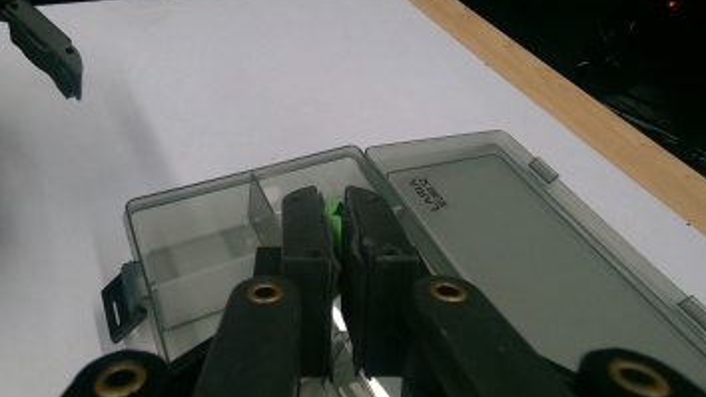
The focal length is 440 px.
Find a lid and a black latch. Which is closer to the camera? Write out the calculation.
Lid: pixel (505, 230), depth ≈ 27.3 cm
Black latch: pixel (126, 312), depth ≈ 19.4 cm
Compare the depths: 19.4 < 27.3
Answer: black latch
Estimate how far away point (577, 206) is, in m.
0.293
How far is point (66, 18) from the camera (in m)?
0.373
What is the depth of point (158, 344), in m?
0.167
